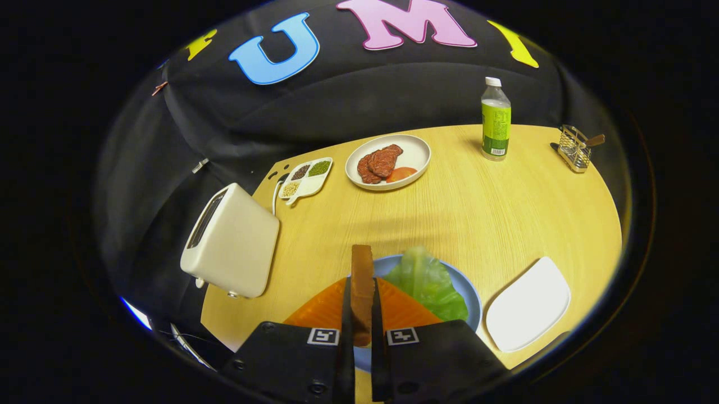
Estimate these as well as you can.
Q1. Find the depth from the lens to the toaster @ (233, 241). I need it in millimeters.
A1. 256

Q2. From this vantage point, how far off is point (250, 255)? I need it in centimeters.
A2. 28.3

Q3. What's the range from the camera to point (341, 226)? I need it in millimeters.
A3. 352

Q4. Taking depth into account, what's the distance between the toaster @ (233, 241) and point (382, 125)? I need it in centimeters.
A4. 57.1

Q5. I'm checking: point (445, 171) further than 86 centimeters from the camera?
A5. no

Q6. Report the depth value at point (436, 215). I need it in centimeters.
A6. 30.0

